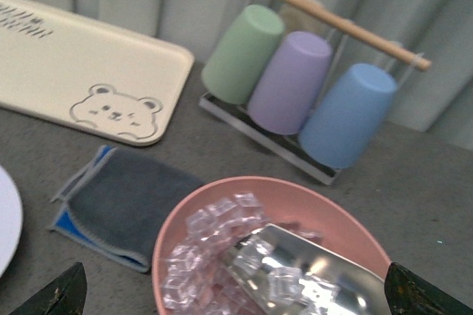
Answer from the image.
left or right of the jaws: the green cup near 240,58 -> Right
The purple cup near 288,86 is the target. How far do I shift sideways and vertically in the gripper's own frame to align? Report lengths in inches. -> Right 3.7 inches and down 1.4 inches
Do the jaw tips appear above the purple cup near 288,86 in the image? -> No
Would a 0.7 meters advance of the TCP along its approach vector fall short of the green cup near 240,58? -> No
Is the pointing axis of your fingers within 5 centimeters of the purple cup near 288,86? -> No
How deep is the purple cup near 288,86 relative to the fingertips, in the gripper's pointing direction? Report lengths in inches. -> 13.7 inches
